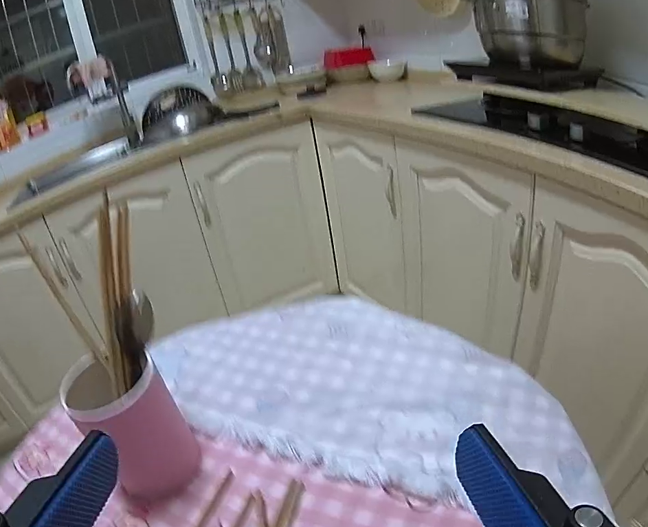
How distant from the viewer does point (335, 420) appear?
35.0 centimetres

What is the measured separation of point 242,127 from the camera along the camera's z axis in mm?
1209

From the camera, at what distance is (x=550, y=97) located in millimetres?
696

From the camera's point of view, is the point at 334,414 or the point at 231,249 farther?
the point at 231,249

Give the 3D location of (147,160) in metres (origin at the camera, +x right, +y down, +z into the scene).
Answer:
(-0.488, -0.300, 1.100)

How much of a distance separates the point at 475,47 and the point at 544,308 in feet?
3.228

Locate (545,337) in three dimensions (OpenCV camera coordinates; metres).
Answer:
(0.454, 0.138, 0.773)

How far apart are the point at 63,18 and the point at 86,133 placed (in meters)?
0.530

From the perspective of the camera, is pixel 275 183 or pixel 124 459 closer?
pixel 124 459

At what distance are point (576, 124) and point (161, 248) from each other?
1.125 meters

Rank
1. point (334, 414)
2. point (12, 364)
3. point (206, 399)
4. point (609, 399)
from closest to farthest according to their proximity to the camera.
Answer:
point (334, 414), point (206, 399), point (609, 399), point (12, 364)

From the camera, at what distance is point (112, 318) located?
11.84 inches

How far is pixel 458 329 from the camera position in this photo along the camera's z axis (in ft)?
3.428

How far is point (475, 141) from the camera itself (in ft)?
2.520

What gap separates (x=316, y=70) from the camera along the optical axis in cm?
164.7

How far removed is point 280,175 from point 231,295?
1.407 ft

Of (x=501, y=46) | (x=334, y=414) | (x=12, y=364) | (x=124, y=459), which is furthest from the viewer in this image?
(x=12, y=364)

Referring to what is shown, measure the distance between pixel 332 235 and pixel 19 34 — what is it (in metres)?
1.531

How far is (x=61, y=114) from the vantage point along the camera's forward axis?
1.404m

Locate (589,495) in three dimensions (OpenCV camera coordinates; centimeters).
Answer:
(20.7, 16.6, 23.9)

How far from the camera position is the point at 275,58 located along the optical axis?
170.6cm

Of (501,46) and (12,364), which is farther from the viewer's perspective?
(12,364)

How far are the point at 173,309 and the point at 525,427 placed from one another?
47.20 inches
